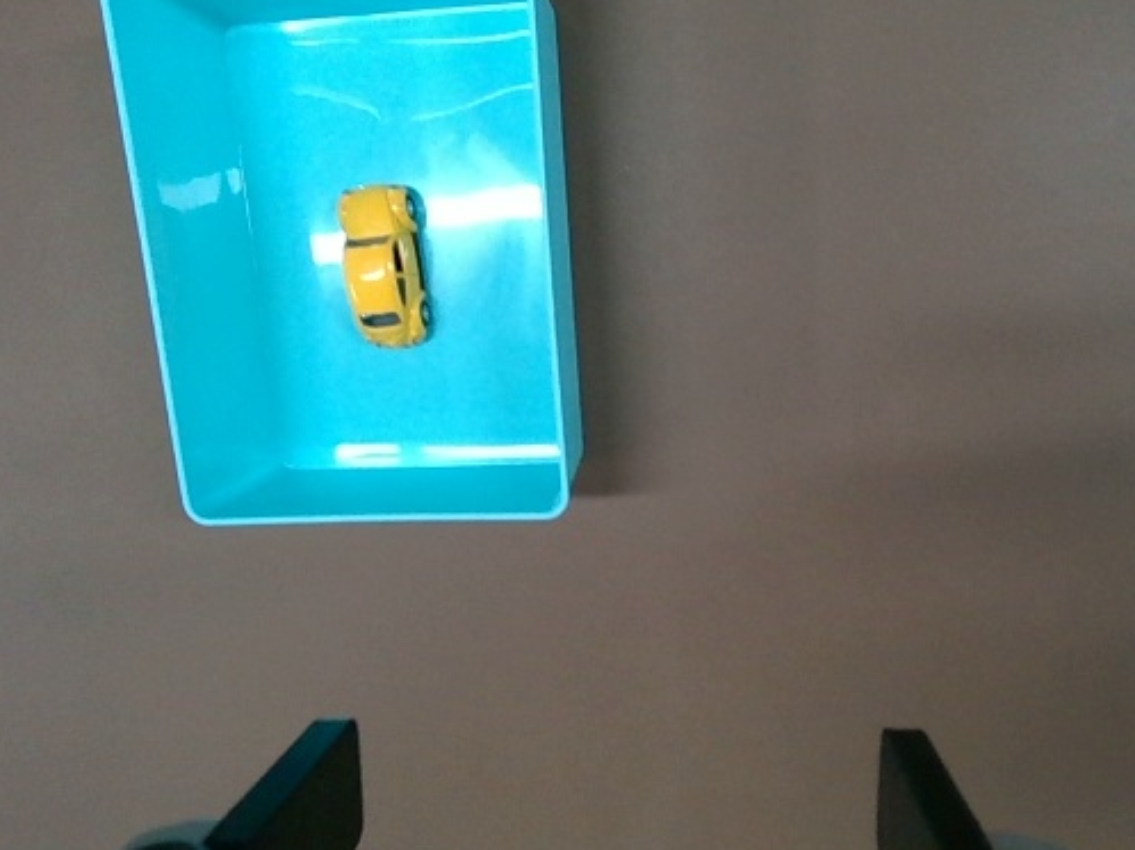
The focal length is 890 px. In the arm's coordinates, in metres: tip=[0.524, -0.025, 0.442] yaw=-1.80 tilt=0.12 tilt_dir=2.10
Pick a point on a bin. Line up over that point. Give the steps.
Bin: at (557, 231)
Going straight down, the gripper lands at: (718, 425)
Error right in the picture ~ -0.091 m
Error up in the picture ~ 0.128 m
Picture right, in the arm's axes = (cos(yaw), sin(yaw)) = (cos(-1.80), sin(-1.80)) = (-0.227, -0.974)
Picture up, in the arm's axes = (-sin(yaw), cos(yaw)) = (0.974, -0.227)
Move = error right * picture right + error up * picture up = -0.091 * (-0.227, -0.974) + 0.128 * (0.974, -0.227) = (0.145, 0.060) m
New position = tip + move = (0.524, -0.025) + (0.145, 0.060) = (0.669, 0.035) m
Length of the move = sqrt(0.145**2 + 0.060**2) = 0.157 m
Lined up already (within 0.02 m)? 0.157 >= 0.02, so no
